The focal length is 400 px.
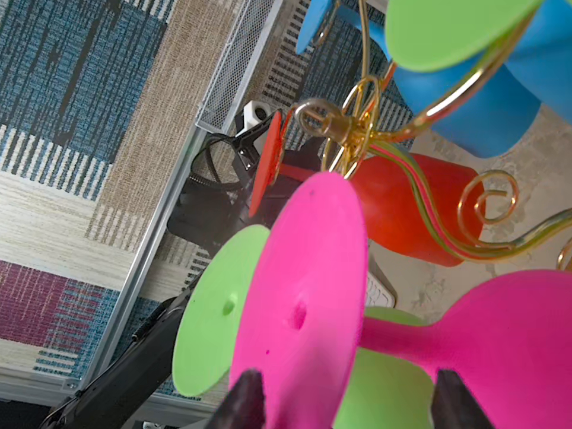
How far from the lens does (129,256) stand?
0.830m

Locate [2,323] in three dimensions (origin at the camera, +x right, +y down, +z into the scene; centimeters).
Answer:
(-48.9, 17.1, 82.8)

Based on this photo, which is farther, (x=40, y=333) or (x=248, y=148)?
(x=40, y=333)

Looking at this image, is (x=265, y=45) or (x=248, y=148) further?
(x=265, y=45)

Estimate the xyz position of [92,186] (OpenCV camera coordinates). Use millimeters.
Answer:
(-336, -53, 783)

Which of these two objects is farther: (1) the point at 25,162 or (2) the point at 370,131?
(1) the point at 25,162

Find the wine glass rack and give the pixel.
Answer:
[344, 124]

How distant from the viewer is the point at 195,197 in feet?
1.732

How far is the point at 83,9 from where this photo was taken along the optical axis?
2.295 ft

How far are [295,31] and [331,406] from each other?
0.769 meters

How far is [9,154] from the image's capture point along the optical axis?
74.9cm

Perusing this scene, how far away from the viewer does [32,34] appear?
70.0 cm

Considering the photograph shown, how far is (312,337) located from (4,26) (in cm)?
80.7

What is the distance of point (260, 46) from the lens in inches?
26.54

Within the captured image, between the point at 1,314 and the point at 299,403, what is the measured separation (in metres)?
0.889

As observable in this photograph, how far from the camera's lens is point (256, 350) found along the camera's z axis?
0.128 meters

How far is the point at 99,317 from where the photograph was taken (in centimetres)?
85.4

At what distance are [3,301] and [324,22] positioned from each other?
31.84 inches
